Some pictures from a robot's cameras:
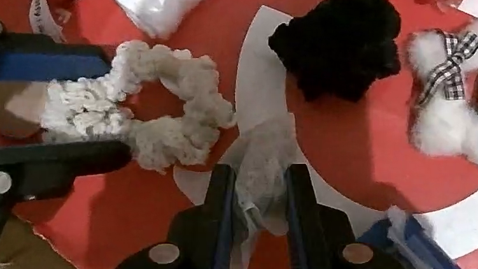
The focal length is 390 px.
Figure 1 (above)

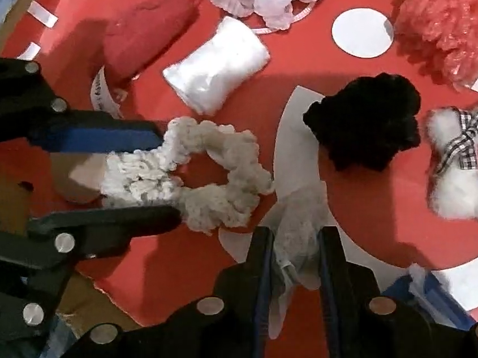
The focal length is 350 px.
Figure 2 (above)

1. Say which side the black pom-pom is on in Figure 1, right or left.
right
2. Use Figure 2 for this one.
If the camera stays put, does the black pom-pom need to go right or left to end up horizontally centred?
left
